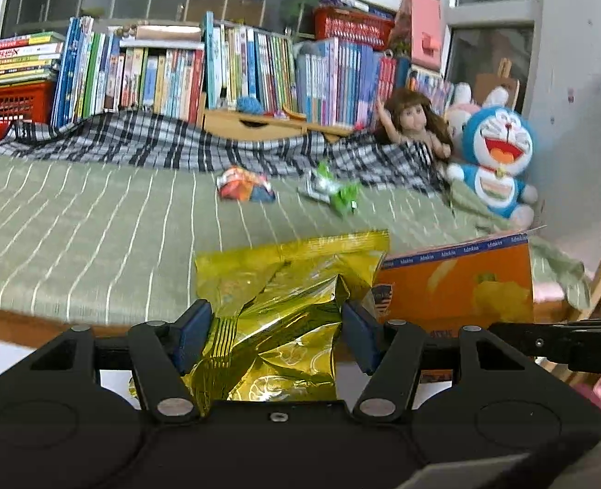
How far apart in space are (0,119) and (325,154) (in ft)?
2.69

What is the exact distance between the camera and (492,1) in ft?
2.42

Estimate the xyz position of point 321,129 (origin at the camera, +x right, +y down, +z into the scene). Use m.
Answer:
(0.053, -0.285, 0.826)

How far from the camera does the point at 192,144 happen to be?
0.74 metres

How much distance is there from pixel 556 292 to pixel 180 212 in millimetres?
505

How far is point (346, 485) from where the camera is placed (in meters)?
0.04

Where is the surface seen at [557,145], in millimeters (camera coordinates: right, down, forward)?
(557, -199, 564)

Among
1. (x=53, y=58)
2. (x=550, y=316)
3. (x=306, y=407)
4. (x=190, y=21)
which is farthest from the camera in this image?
(x=190, y=21)

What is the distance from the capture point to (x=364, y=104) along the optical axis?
867mm

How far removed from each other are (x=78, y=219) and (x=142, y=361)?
1.022ft

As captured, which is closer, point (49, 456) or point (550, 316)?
point (49, 456)

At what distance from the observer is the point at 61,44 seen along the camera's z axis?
0.54 meters

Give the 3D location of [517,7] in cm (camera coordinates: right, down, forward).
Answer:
(59.5, -60.9, 61.4)

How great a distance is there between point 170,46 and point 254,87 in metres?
0.24

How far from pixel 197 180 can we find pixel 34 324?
33.7 centimetres

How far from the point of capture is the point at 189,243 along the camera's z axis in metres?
0.32

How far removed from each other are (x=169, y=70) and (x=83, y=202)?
502mm

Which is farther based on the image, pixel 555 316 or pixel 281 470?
pixel 555 316

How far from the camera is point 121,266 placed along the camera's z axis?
260 mm

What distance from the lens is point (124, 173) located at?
0.44 metres

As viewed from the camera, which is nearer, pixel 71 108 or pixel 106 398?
pixel 106 398

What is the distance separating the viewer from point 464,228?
533mm

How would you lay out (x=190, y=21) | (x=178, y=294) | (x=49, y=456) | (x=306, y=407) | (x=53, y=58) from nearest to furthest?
(x=49, y=456)
(x=306, y=407)
(x=178, y=294)
(x=53, y=58)
(x=190, y=21)
